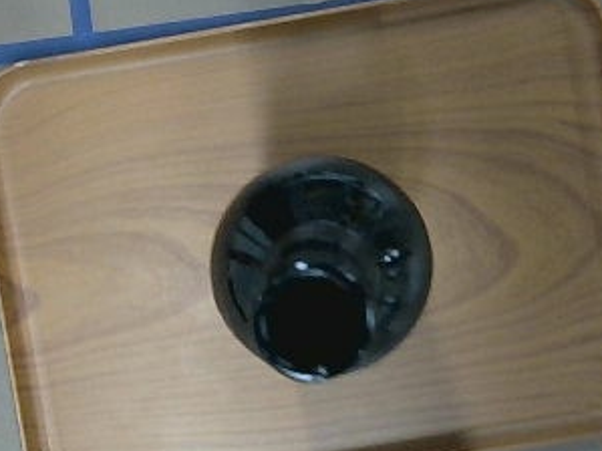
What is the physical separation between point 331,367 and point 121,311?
264 mm

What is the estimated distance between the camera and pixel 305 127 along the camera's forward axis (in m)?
0.46

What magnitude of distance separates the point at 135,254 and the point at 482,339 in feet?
0.57

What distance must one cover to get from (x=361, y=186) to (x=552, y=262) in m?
0.18

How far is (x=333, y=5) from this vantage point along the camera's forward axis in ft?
1.49

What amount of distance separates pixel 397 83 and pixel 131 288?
0.17 meters

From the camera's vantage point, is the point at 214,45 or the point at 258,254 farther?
the point at 214,45

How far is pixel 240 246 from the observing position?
306 mm

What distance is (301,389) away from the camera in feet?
1.52

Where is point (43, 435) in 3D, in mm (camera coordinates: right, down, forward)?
(-128, 104, 471)

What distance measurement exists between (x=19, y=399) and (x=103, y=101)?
0.15m

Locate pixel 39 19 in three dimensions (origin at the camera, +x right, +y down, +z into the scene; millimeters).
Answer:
(-130, -103, 460)

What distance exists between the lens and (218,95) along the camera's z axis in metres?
0.46

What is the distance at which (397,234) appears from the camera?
11.94 inches

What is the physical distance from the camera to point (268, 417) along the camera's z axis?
0.47 meters

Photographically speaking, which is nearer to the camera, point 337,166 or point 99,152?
point 337,166

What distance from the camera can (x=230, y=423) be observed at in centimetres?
46.7

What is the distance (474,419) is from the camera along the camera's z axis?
46.1cm

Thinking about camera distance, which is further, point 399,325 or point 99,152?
point 99,152

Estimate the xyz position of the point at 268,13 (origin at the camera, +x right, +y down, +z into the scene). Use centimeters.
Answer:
(-1.6, -10.5, 45.4)

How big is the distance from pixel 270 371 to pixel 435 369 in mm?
81
